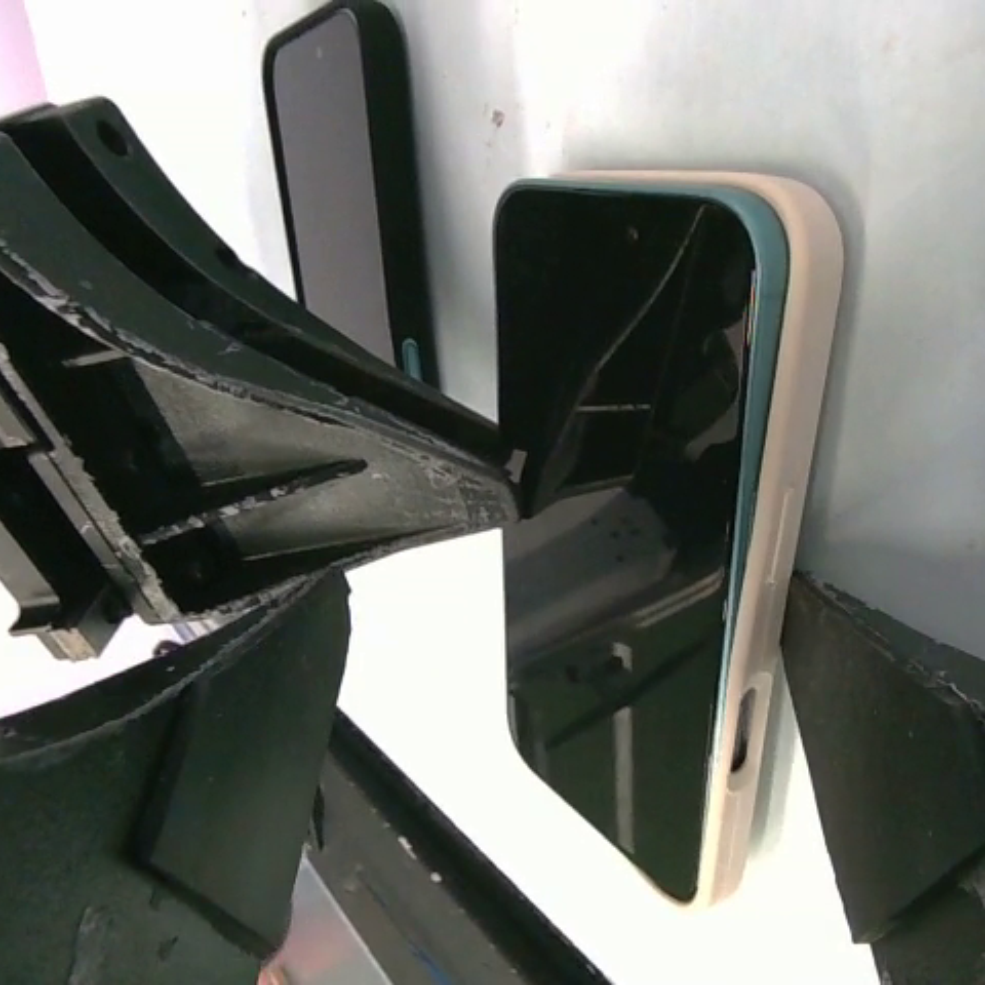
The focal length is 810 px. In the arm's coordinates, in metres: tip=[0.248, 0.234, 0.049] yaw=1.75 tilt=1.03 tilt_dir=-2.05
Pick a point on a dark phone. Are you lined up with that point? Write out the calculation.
Dark phone: at (337, 70)
Where the gripper would land if lowered straight down: (634, 565)
Gap right in the picture ≈ -0.122 m
Gap up in the picture ≈ 0.104 m
Picture right, in the arm's axes = (cos(yaw), sin(yaw)) = (cos(1.75), sin(1.75)) = (-0.178, 0.984)
Picture up, in the arm's axes = (-sin(yaw), cos(yaw)) = (-0.984, -0.178)
Move = gap right × picture right + gap up × picture up = -0.122 × (-0.178, 0.984) + 0.104 × (-0.984, -0.178) = (-0.081, -0.139) m
New position = tip + move = (0.248, 0.234) + (-0.081, -0.139) = (0.167, 0.095) m
Length of the move = √((-0.081)² + (-0.139)²) = 0.161 m
Lined up (within 0.02 m)? 0.161 ≥ 0.02, so no
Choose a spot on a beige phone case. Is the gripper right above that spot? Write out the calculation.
Beige phone case: at (805, 216)
Where the gripper would land if lowered straight down: (634, 565)
Gap right in the picture ≈ 0.028 m
Gap up in the picture ≈ 0.065 m
Picture right, in the arm's axes = (cos(yaw), sin(yaw)) = (cos(1.75), sin(1.75)) = (-0.178, 0.984)
Picture up, in the arm's axes = (-sin(yaw), cos(yaw)) = (-0.984, -0.178)
Move = gap right × picture right + gap up × picture up = 0.028 × (-0.178, 0.984) + 0.065 × (-0.984, -0.178) = (-0.069, 0.016) m
New position = tip + move = (0.248, 0.234) + (-0.069, 0.016) = (0.179, 0.250) m
Length of the move = √((-0.069)² + 0.016²) = 0.071 m
Lined up (within 0.02 m)? 0.071 ≥ 0.02, so no
